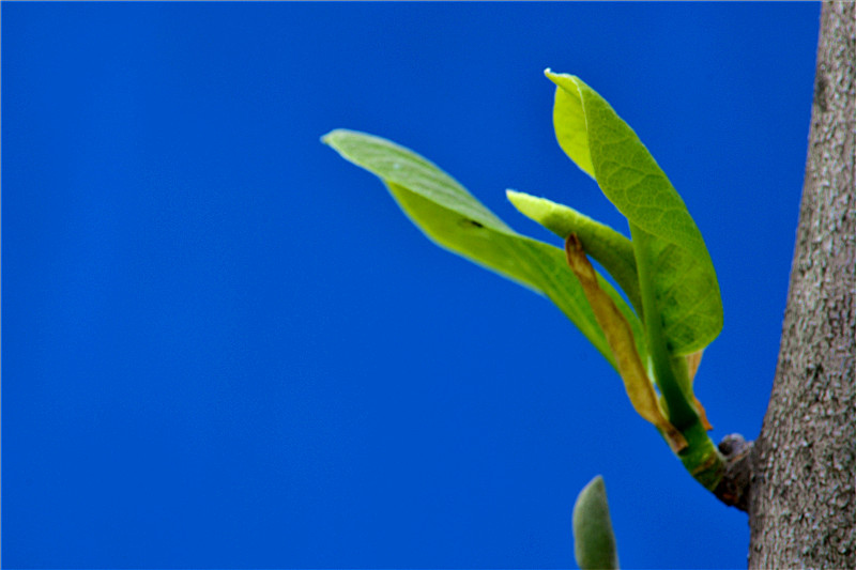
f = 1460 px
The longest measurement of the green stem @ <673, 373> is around 4 centimetres.
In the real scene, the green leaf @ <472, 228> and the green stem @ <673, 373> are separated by 4 centimetres, point to point.
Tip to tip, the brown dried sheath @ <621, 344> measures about 3 centimetres.
